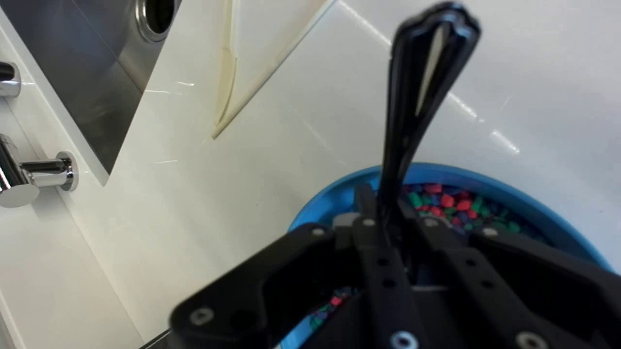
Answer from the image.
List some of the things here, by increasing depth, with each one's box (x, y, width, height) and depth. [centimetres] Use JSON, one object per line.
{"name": "colorful pebble", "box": [457, 199, 15, 12], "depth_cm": 17.2}
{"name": "colorful pebble", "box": [441, 193, 14, 15], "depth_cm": 17.6}
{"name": "colorful pebble", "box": [424, 184, 18, 10], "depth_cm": 18.0}
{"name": "blue bowl", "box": [281, 163, 331, 186], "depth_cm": 19.7}
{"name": "chrome faucet", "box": [0, 134, 78, 73], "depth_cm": 41.9}

